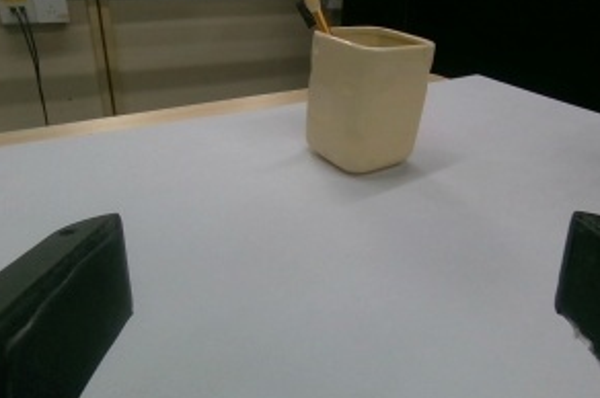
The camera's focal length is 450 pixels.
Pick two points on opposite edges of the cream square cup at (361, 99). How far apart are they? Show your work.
Physical span ~ 9.7 cm
Endpoints: (309, 94), (422, 105)
Span in pixels = sqrt((422 - 309)**2 + (105 - 94)**2) = 114 px
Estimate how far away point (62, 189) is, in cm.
34.0
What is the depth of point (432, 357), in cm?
22.5
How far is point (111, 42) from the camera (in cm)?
142.1
